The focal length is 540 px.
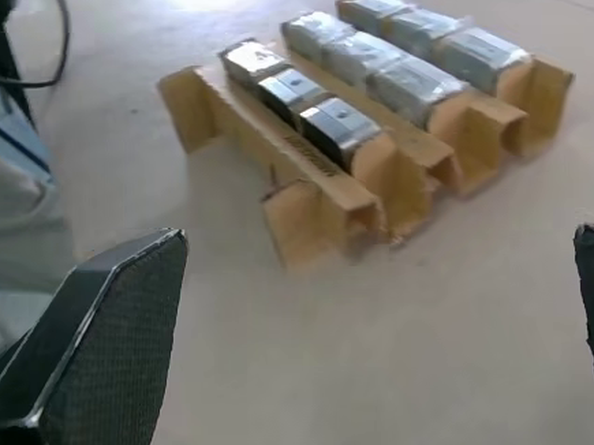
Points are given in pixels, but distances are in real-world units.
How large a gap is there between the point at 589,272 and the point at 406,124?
0.597ft

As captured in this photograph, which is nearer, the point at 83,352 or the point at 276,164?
the point at 83,352

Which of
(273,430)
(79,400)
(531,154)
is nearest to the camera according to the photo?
(79,400)

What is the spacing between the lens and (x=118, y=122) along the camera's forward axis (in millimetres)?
391

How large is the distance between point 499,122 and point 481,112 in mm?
11

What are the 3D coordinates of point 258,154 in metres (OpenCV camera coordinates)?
(-0.020, -0.037, 0.295)

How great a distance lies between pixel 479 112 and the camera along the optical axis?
0.254m

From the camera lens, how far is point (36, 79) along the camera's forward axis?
476mm

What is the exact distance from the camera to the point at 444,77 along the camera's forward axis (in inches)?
10.22

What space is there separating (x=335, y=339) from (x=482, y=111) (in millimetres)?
129

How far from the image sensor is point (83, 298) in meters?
0.071

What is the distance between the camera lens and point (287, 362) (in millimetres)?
215

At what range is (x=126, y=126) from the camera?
15.10 inches

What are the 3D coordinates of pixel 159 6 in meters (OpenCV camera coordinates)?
(-0.137, -0.216, 0.539)

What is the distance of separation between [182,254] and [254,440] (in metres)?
0.119

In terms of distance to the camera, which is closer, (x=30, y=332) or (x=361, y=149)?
(x=30, y=332)

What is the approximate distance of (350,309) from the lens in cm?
22.6

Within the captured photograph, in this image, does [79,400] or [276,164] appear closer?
[79,400]

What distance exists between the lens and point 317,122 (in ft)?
0.842

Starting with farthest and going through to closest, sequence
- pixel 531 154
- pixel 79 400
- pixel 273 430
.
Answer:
pixel 531 154 → pixel 273 430 → pixel 79 400

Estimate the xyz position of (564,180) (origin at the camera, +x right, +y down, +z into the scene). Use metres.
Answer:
(0.128, -0.020, 0.251)

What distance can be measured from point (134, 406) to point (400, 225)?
0.186 m
